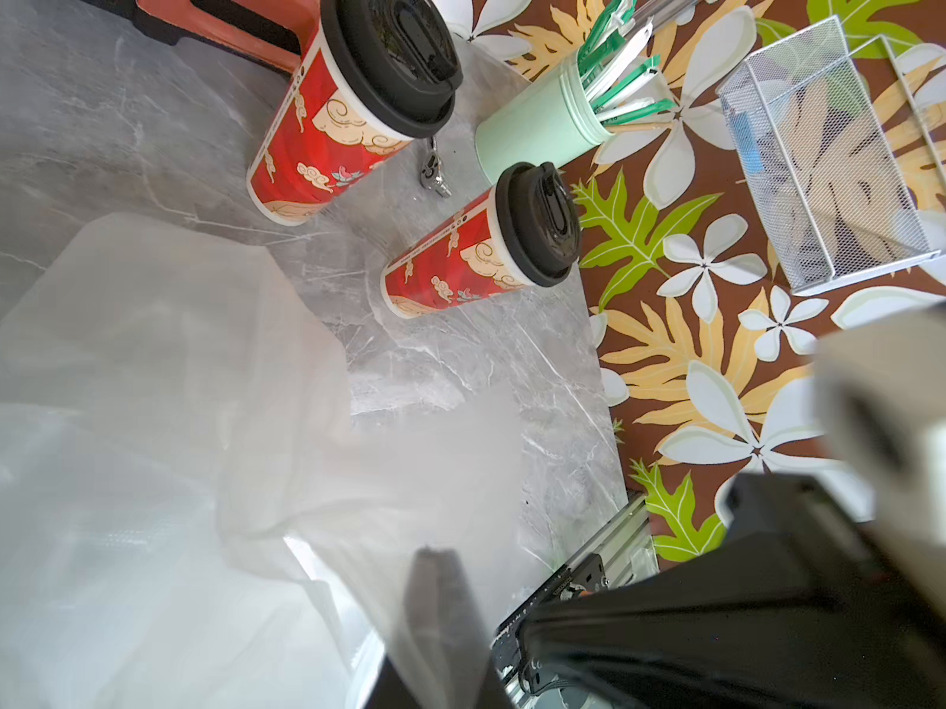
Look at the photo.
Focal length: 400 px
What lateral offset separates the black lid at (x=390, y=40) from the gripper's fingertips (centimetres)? Left 2.2 cm
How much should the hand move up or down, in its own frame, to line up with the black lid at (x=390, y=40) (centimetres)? Up 12.9 cm
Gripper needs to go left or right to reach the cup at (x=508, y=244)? Right
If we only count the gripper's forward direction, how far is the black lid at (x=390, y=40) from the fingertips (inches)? 7.3 in
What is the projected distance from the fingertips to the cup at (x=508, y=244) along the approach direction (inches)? 8.5 in
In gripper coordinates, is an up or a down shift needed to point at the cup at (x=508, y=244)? Up
